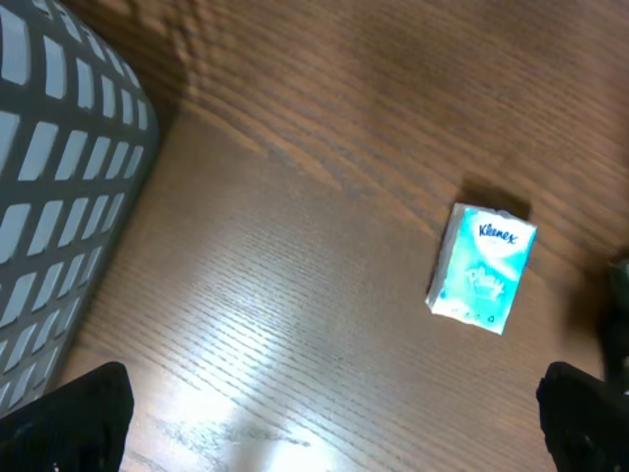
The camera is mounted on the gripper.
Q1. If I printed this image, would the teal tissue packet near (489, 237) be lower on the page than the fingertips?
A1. No.

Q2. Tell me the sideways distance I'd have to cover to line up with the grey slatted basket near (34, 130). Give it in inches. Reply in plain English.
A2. The left/right gap between the gripper fingers and the grey slatted basket near (34, 130) measures 4.2 inches left.

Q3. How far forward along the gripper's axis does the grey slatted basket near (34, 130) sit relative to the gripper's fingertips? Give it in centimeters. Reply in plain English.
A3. To be level with the grey slatted basket near (34, 130), the gripper must still advance 8.4 centimeters.

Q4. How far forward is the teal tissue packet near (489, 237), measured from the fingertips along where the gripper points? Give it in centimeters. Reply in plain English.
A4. Depth-wise, along the approach, the teal tissue packet near (489, 237) lies in front of the fingers by 17.5 centimeters.

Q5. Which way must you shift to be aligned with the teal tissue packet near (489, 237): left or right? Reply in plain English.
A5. Relative to my fingers, the teal tissue packet near (489, 237) is on my right.

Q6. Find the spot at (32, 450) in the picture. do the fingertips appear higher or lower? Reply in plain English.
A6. In the picture, the fingertips appear higher than the spot at (32, 450).

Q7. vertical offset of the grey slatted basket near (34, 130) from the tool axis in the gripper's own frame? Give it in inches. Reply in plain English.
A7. The up/down offset of the grey slatted basket near (34, 130) from the tool axis, in the gripper's own frame, is 1.6 inches up.

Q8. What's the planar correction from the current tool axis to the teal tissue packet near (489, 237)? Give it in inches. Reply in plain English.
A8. In the tool frame, pointing the fingers straight at the teal tissue packet near (489, 237) calls for a shift of 4.0 inches right and 1.9 inches down.

